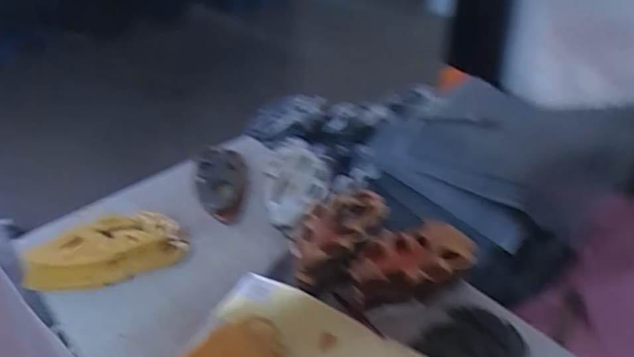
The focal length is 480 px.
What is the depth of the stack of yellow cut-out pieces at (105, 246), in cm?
88.6
